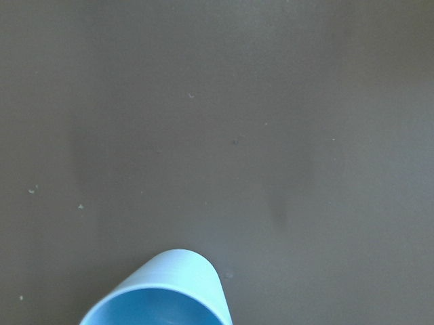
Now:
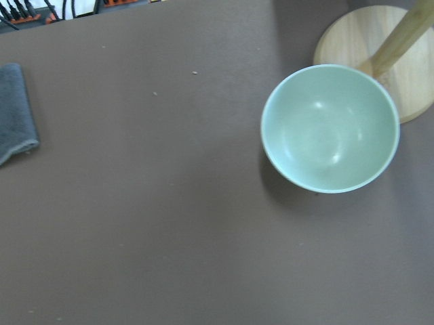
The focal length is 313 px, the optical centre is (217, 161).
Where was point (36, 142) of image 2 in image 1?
out of view
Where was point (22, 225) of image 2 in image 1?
out of view
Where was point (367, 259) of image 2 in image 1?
out of view
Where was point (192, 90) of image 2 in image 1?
out of view
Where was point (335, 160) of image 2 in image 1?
out of view
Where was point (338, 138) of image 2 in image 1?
out of view
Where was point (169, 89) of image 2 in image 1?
out of view
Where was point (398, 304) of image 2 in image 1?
out of view
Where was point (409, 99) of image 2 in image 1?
out of view
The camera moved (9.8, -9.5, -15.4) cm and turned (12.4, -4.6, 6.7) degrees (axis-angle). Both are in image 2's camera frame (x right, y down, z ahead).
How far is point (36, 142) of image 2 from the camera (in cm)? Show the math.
Match in image 1: out of view, so can't triangulate
Estimated depth ≈ 40.1 cm
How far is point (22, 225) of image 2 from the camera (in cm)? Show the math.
Match in image 1: out of view, so can't triangulate
Estimated depth ≈ 39.4 cm
